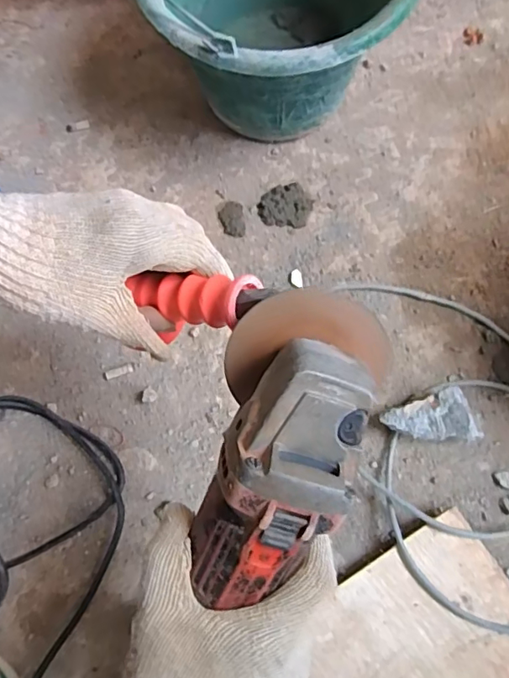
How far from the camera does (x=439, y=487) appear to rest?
0.532m

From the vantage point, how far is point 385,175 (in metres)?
0.636

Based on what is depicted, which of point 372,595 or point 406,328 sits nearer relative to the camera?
point 372,595

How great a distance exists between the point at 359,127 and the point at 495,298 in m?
0.255

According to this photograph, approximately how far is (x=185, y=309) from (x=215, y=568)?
0.505 feet

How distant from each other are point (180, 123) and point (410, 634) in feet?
1.951

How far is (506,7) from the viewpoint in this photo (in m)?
0.690

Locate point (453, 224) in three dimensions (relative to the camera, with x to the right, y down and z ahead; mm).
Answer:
(223, -126, 619)

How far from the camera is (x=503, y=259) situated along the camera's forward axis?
2.015ft

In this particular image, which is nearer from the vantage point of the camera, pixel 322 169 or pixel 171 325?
pixel 171 325

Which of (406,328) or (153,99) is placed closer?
(406,328)

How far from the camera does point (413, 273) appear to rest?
0.601m

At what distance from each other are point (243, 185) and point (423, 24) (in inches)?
12.20

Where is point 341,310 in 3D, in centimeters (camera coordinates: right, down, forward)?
(4.7, -1.5, 29.5)

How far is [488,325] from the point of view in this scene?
0.584m

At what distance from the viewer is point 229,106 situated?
1.910 feet

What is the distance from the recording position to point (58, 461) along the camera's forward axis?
0.529m

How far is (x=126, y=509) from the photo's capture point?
0.518 metres

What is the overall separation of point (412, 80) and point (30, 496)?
2.113 ft

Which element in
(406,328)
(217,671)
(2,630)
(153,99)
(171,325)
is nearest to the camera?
(217,671)

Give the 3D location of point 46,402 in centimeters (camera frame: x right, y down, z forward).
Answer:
(-22.0, 6.9, 55.1)

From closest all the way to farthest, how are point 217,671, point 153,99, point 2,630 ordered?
1. point 217,671
2. point 2,630
3. point 153,99

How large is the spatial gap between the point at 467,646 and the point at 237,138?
57.7cm
